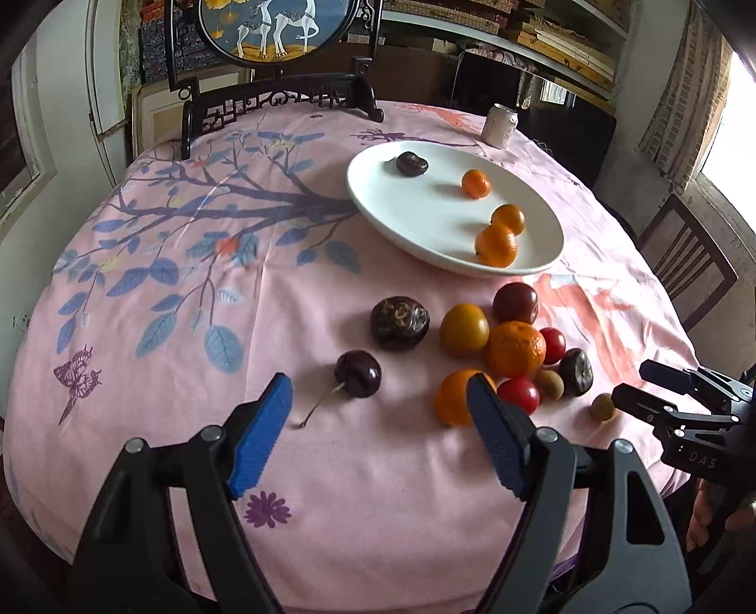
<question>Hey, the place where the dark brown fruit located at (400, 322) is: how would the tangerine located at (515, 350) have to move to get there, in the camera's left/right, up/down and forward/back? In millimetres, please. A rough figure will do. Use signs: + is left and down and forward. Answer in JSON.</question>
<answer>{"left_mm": 77, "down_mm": -18, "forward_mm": 18}</answer>
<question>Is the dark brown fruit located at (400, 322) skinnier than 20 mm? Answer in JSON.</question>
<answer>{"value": false}</answer>
